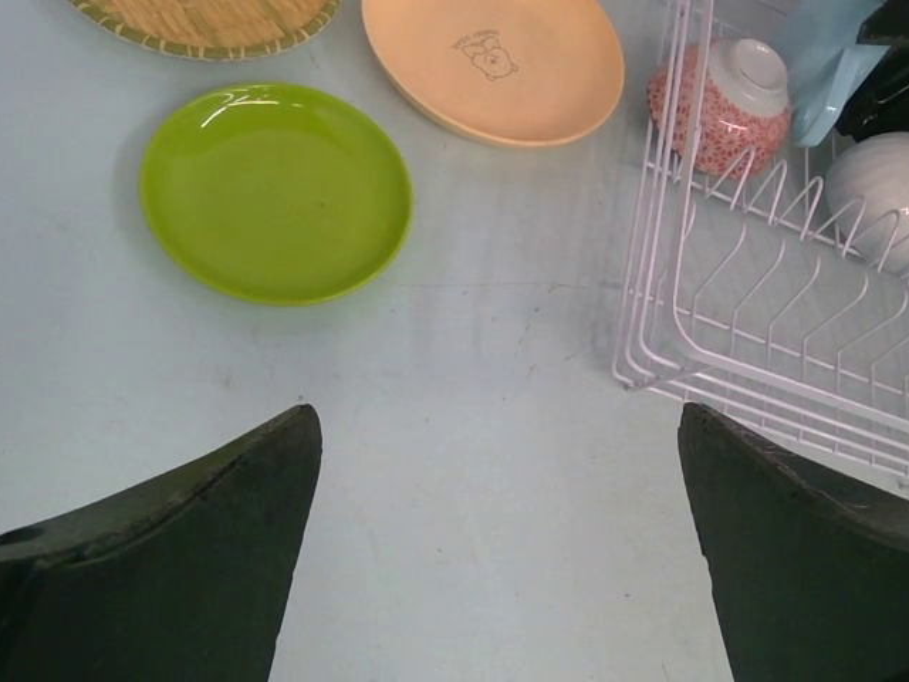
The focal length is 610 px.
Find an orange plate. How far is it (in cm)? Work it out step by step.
Pixel: (504, 67)
Endpoints: (388, 73), (624, 73)
Span in pixels = 624 − 388 = 236 px
True span ≈ 18.1 cm
Depth = focal length × true span ÷ span in pixels = 610 × 18.1 ÷ 236 = 46.8 cm
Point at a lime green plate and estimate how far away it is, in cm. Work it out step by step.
Pixel: (274, 183)
Endpoints: (141, 194), (411, 194)
Span in pixels = 411 − 141 = 270 px
True span ≈ 15.0 cm
Depth = focal length × true span ÷ span in pixels = 610 × 15.0 ÷ 270 = 33.9 cm
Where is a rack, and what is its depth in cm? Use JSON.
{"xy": [859, 358], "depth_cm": 48.0}
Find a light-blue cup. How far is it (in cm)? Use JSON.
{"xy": [831, 63], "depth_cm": 44.8}
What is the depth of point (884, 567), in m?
0.069
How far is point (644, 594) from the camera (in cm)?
35.9
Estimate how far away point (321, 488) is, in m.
0.323
